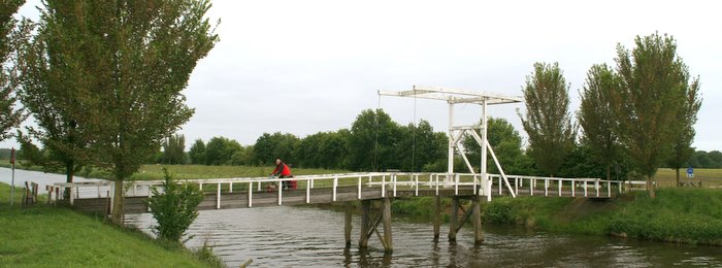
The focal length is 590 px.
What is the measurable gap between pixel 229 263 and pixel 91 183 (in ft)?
16.7

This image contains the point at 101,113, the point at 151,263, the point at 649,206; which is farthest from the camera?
the point at 649,206

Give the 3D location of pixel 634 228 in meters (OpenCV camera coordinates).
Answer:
(13.54, 4.67, 29.00)

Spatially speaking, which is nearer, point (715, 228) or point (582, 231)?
point (715, 228)

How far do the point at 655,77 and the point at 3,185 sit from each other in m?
44.1

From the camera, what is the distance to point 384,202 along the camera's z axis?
946 inches

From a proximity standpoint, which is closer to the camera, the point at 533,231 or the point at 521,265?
the point at 521,265

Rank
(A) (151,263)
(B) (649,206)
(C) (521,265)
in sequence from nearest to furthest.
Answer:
1. (A) (151,263)
2. (C) (521,265)
3. (B) (649,206)

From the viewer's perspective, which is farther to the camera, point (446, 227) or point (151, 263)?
point (446, 227)

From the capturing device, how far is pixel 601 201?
33500mm

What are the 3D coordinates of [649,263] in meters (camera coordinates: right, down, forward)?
(10.67, 4.79, 21.72)

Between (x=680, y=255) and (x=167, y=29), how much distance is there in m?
21.2

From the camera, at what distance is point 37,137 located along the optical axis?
60.1 ft

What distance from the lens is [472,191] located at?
27.5 meters

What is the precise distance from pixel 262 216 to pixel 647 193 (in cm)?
2272

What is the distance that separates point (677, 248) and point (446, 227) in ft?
38.8

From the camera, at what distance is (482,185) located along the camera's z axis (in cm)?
2723

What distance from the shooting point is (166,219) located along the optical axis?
15984 millimetres

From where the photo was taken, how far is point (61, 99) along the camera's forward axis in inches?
645

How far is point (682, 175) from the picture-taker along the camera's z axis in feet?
173

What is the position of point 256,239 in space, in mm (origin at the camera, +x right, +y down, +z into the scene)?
(-4707, 4754, 26375)

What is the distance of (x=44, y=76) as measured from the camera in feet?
55.8

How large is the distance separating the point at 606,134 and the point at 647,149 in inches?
165
